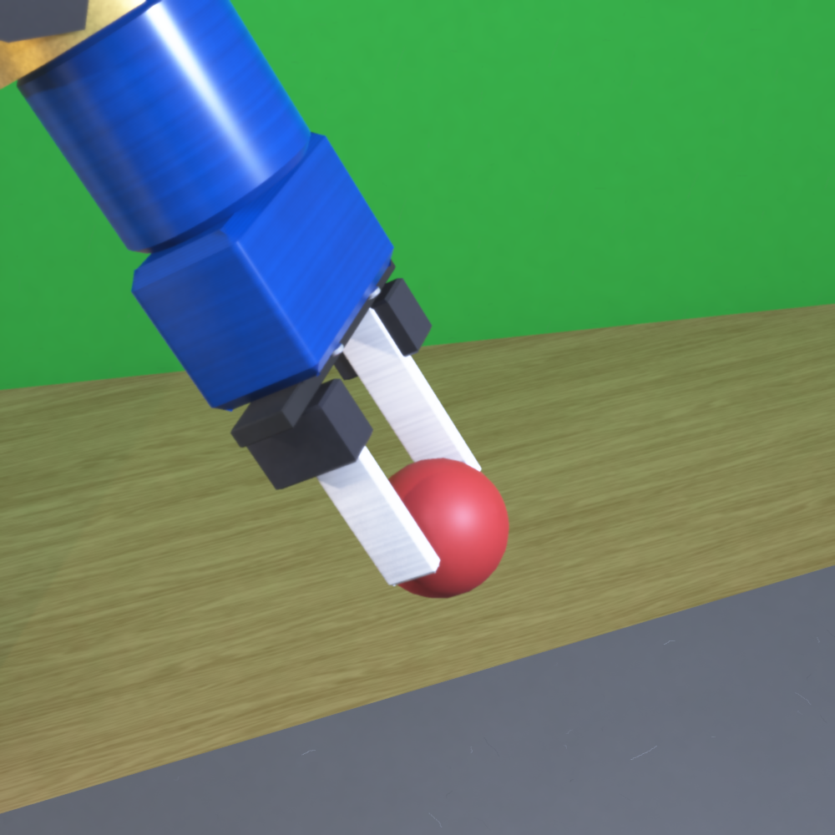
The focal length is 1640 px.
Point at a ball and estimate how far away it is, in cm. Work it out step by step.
Location: (453, 523)
Opposite edges: (444, 458), (457, 595)
Apparent span = √((457 − 444)² + (595 − 458)²) = 138 px
Physical span ≈ 4.1 cm
Distance = focal length × physical span / apparent span = 1640 × 4.1 / 138 = 48.7 cm
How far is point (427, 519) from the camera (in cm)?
48.0
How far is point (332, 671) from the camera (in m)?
2.285
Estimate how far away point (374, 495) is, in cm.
46.6
